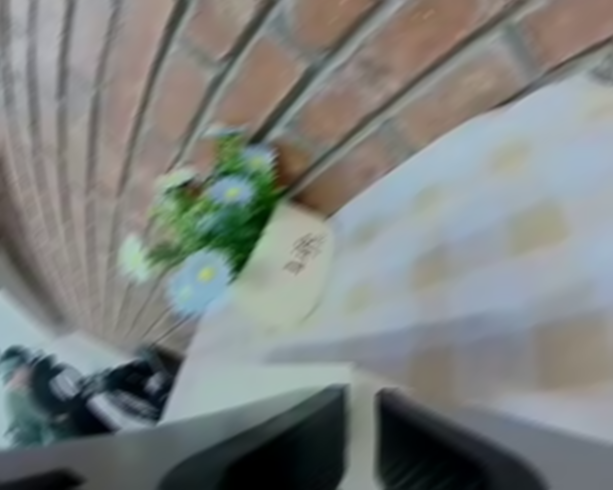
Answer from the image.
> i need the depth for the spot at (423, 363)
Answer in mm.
About 158 millimeters.
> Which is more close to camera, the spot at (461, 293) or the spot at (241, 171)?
The spot at (461, 293).
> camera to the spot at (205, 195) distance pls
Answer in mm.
About 273 millimeters.
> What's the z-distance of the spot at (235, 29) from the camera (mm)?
About 212 millimeters.
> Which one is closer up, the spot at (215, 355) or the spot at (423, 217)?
The spot at (423, 217).
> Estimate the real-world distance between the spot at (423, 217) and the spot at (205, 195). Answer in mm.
About 190 millimeters.
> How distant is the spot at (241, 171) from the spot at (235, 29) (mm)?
About 120 millimeters.
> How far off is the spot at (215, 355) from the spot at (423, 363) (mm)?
About 427 millimeters.
